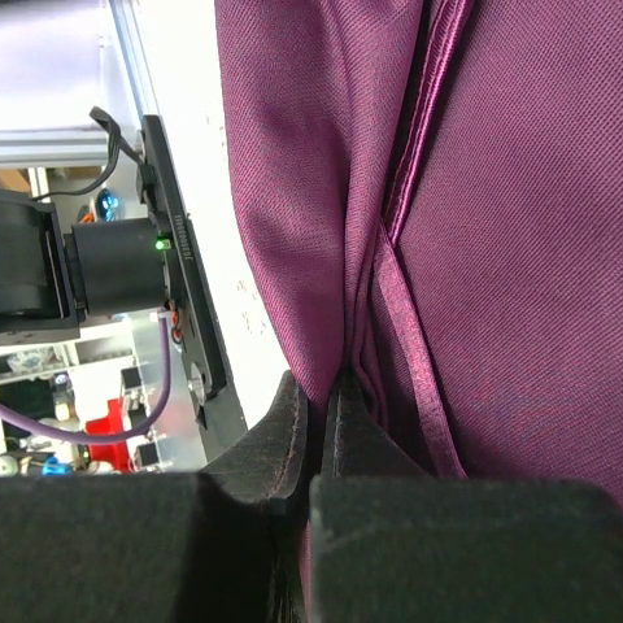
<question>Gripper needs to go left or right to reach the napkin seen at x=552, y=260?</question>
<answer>right</answer>
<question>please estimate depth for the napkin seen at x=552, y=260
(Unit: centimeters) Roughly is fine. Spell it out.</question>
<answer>nine centimetres</answer>
